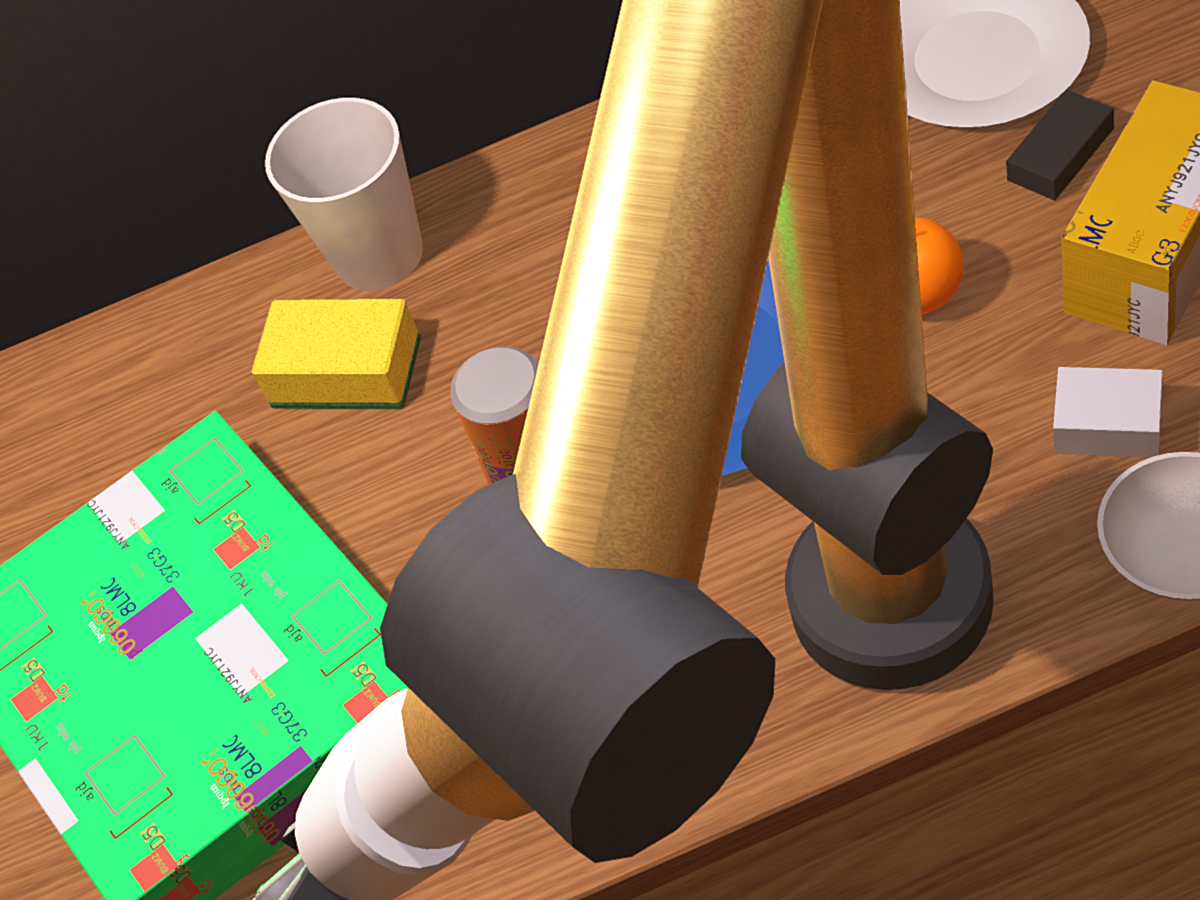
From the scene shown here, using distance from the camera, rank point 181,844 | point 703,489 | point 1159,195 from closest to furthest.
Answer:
point 703,489, point 181,844, point 1159,195

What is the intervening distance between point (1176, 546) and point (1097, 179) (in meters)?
0.227

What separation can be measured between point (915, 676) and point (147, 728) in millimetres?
430

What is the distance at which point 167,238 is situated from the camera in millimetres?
1588

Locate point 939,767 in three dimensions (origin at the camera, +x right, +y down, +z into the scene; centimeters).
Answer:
(30.6, 28.6, 190.8)

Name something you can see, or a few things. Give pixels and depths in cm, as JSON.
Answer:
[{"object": "plate", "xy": [989, 57], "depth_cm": 141.8}, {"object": "sponge", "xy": [337, 354], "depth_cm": 133.6}]

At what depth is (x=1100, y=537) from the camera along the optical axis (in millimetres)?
1167

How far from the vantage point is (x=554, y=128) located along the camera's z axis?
4.813ft

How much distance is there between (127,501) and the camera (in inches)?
50.78

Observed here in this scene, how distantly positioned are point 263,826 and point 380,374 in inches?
11.90

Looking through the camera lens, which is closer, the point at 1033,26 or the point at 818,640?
the point at 818,640

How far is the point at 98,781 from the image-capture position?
1180mm

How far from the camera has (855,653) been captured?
1148 millimetres

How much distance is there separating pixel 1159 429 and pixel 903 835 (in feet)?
2.515

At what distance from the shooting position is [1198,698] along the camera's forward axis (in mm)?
1896

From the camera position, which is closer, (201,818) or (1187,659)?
(201,818)

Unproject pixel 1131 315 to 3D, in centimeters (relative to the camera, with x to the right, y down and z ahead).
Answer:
(31.5, -8.0, 125.7)

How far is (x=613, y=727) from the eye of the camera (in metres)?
0.618
